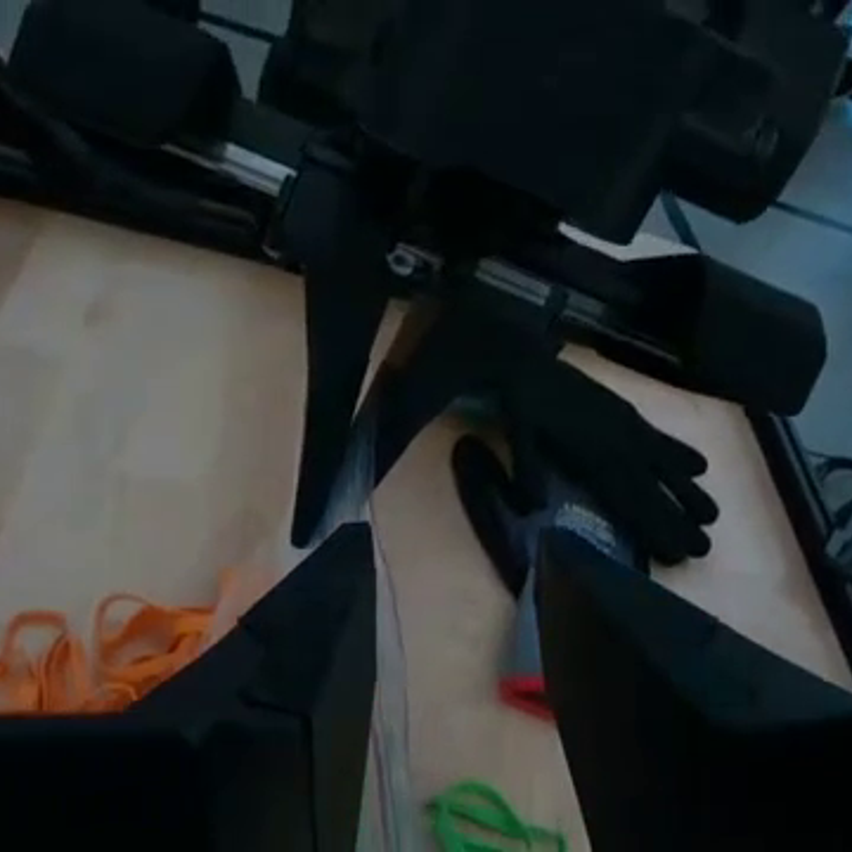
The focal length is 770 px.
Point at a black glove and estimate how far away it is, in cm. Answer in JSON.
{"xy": [576, 427], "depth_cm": 45.7}
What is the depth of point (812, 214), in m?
2.991
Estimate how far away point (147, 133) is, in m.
0.156
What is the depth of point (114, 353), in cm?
42.9
